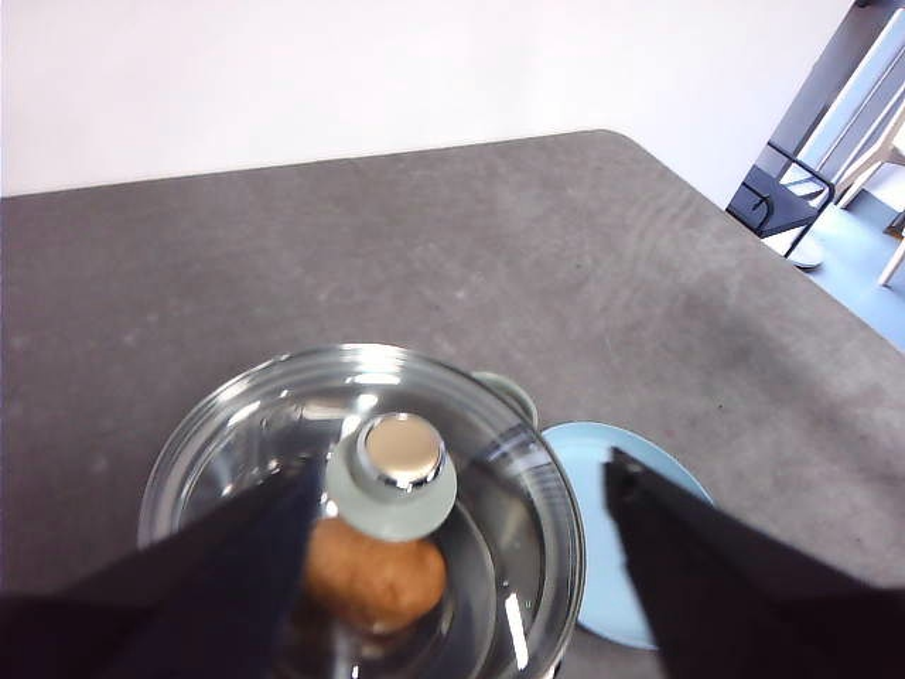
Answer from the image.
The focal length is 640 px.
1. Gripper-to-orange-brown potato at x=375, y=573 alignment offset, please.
left 2.0 inches, down 7.3 inches
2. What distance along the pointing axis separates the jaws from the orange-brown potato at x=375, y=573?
7.8 inches
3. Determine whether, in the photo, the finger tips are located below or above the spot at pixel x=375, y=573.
above
